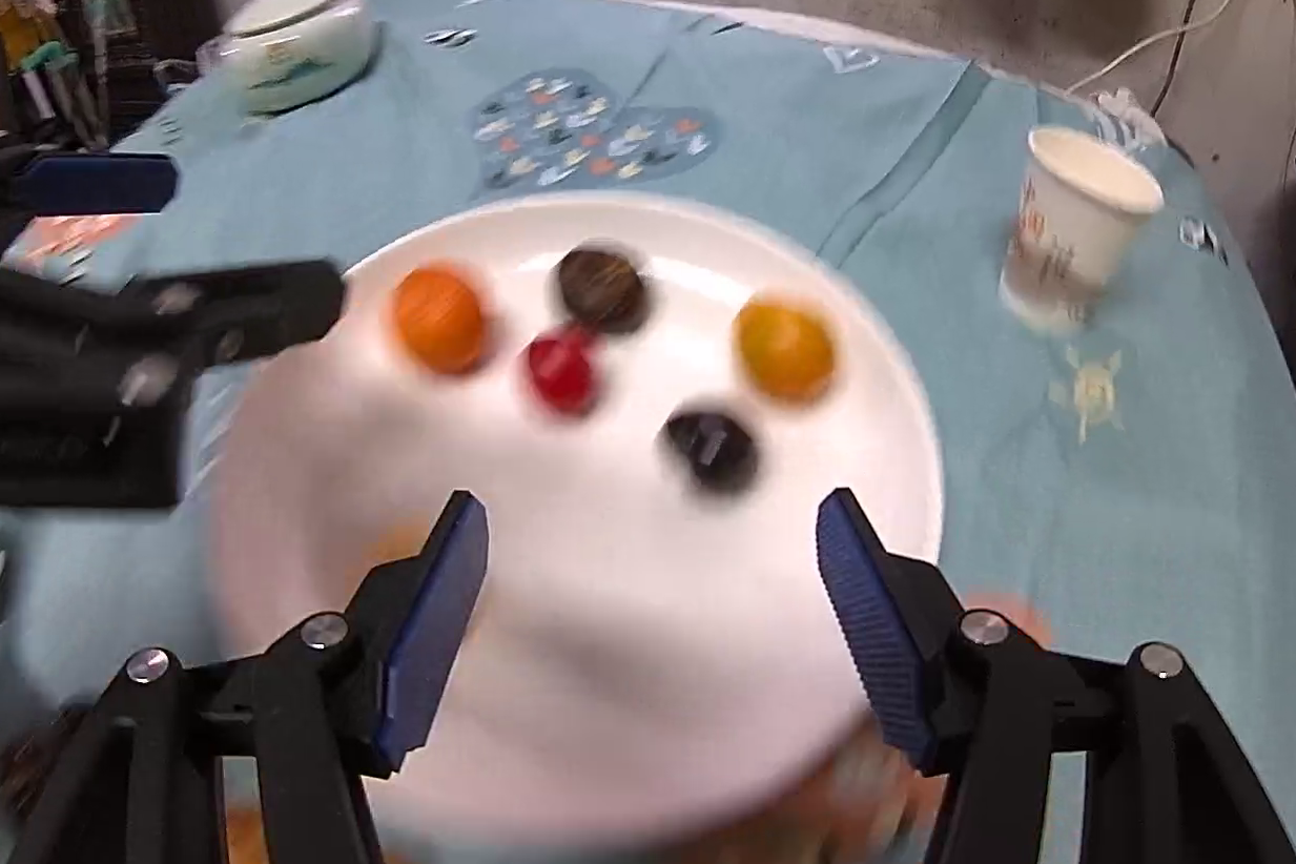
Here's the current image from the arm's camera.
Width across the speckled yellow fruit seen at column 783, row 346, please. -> My estimate is 3.9 centimetres.
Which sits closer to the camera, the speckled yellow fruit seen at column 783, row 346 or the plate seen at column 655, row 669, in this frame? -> Pretty sure it's the plate.
